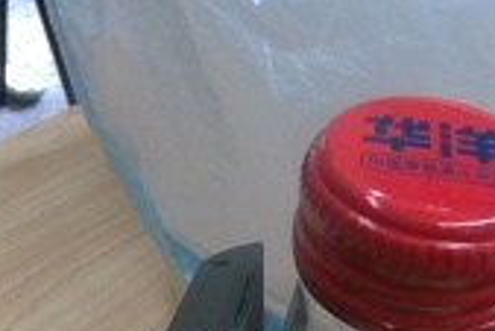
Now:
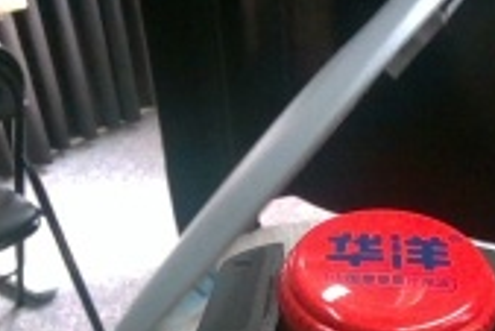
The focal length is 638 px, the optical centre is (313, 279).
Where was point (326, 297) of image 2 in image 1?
moved
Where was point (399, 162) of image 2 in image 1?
out of view
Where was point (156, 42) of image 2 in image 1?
out of view
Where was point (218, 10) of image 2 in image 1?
out of view
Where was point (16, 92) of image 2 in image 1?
out of view
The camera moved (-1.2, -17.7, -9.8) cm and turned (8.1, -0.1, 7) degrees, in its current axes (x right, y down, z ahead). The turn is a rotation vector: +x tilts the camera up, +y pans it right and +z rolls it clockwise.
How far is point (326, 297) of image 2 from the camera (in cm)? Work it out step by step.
Same point in image 1: it moved, so can't triangulate
Depth by eye ≈ 8.7 cm
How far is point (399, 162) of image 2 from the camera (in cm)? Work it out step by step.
Same point in image 1: out of view, so can't triangulate
Depth by eye ≈ 145.7 cm
